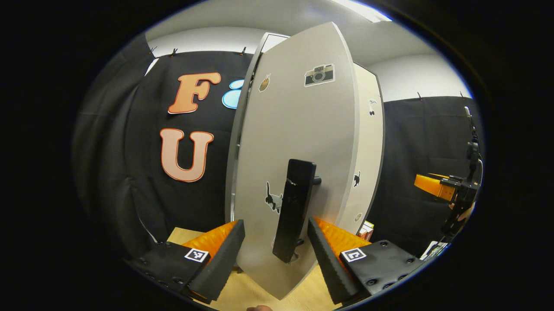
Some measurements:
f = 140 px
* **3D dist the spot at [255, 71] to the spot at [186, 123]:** 493 millimetres.
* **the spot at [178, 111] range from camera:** 561 millimetres.
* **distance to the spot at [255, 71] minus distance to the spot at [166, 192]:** -271 millimetres.
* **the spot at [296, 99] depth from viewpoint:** 180 millimetres.
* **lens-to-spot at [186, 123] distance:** 582 millimetres.
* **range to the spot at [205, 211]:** 651 millimetres.
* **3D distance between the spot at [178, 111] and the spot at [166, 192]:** 513 millimetres.
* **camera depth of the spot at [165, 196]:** 576 millimetres.
